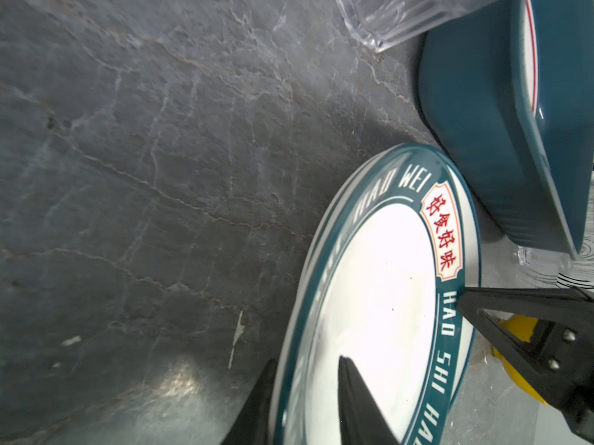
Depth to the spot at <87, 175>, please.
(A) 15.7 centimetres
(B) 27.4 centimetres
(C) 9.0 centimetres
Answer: C
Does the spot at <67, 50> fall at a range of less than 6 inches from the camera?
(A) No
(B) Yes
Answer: B
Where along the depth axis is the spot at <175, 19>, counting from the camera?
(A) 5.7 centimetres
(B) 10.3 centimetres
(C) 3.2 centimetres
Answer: B
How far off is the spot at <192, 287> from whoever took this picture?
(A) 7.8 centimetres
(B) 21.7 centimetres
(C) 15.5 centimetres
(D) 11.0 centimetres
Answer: D
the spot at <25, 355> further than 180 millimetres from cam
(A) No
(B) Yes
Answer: A
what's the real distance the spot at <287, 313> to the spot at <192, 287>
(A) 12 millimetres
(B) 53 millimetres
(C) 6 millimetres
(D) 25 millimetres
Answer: B
